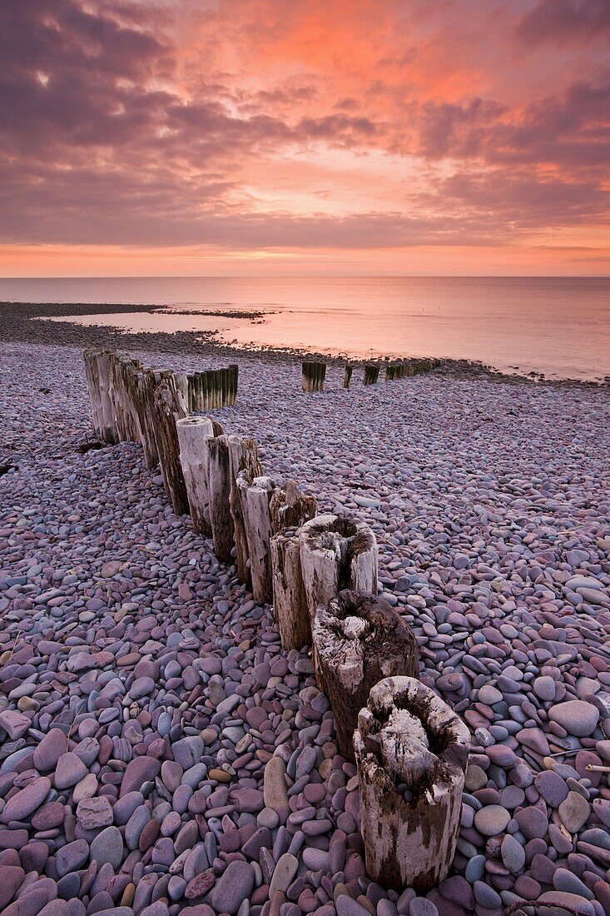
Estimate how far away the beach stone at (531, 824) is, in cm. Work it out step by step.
Opposite edges: (514, 818), (547, 818)
Real size ~ 13.3 cm
Apparent size = 547 - 514 = 33 px
Focal length ~ 480 px
Distance from the camera = focal length * real size / apparent size = 480 * 13.3 / 33 = 193.5 cm
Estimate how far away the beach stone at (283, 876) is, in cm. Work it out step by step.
Opposite edges: (287, 852), (270, 899)
Real size ~ 19.8 cm
Apparent size = sqrt((287 - 270)**2 + (899 - 852)**2) = 50 px
Distance from the camera = focal length * real size / apparent size = 480 * 19.8 / 50 = 190.1 cm
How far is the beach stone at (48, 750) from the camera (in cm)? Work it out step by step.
Opposite edges: (62, 731), (36, 769)
Real size ~ 23.6 cm
Apparent size = sqrt((62 - 36)**2 + (769 - 731)**2) = 46 px
Distance from the camera = focal length * real size / apparent size = 480 * 23.6 / 46 = 246.3 cm
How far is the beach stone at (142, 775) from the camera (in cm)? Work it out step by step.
Opposite edges: (120, 790), (160, 763)
Real size ~ 23.8 cm
Apparent size = sqrt((160 - 120)**2 + (790 - 763)**2) = 48 px
Distance from the camera = focal length * real size / apparent size = 480 * 23.8 / 48 = 238.0 cm
